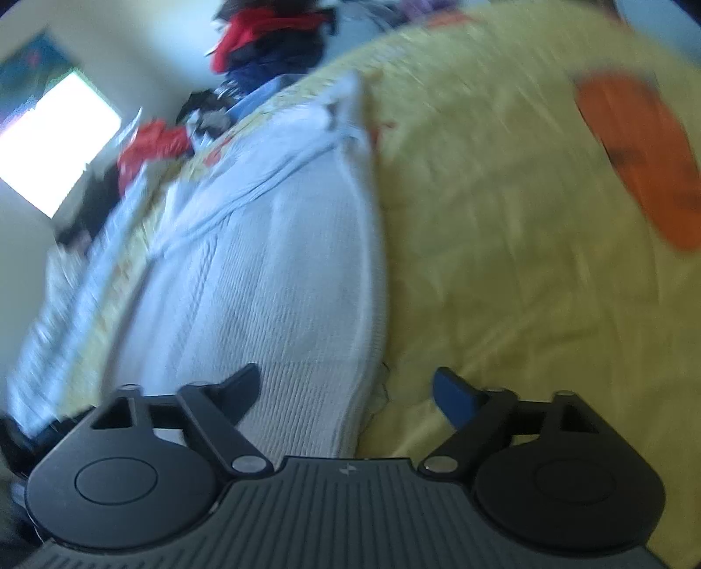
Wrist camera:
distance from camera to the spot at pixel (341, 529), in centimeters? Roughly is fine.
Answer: 4
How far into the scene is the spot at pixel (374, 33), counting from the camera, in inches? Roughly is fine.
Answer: 51
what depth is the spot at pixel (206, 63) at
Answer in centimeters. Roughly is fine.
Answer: 198
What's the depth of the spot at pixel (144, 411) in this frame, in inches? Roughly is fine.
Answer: 3
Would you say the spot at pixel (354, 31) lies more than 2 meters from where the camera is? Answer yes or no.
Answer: No
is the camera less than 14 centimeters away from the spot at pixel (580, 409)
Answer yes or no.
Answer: Yes
